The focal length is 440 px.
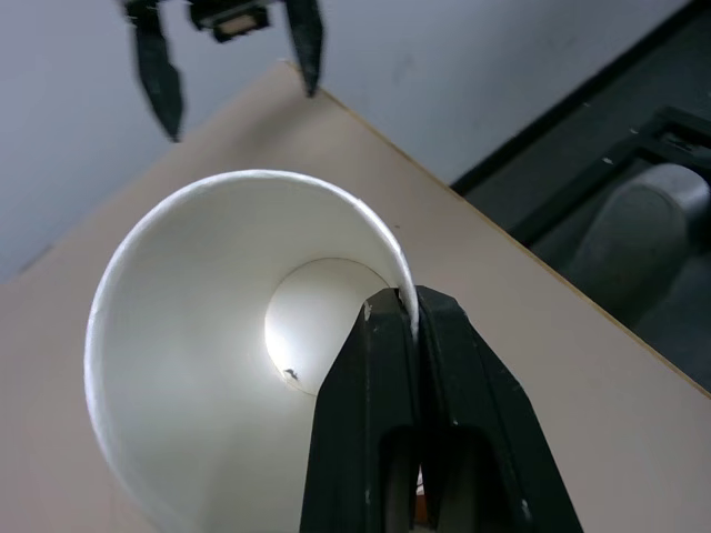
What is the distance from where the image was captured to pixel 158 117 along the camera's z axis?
22.0 cm

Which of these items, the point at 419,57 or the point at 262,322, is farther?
the point at 419,57

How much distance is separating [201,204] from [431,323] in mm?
51

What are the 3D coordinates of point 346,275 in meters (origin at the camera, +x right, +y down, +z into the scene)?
(-0.003, 0.003, 0.143)

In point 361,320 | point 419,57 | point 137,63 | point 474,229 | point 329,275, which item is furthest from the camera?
point 419,57

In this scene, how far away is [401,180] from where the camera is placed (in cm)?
38.4

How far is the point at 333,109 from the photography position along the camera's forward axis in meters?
0.456

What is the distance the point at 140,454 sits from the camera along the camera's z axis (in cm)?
8.4

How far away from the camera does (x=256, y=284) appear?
0.460 feet

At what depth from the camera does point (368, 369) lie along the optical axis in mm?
65

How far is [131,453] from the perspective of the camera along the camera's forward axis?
0.270 ft

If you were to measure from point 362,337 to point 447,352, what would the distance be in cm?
1.4

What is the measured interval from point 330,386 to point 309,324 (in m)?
0.084

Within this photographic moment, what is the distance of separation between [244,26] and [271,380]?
0.708 ft

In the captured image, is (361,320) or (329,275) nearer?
(361,320)

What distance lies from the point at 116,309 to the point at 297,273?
0.068m

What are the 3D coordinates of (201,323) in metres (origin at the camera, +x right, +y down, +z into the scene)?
(-0.043, 0.016, 0.122)

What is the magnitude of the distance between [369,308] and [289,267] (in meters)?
0.071

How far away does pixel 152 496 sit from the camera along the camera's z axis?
3.12 inches

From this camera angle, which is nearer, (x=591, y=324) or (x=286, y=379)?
(x=286, y=379)

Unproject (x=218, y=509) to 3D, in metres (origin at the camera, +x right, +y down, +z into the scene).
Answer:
(-0.028, 0.049, 0.087)

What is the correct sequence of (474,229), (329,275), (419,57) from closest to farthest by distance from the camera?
1. (329,275)
2. (474,229)
3. (419,57)

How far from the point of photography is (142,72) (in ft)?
0.711
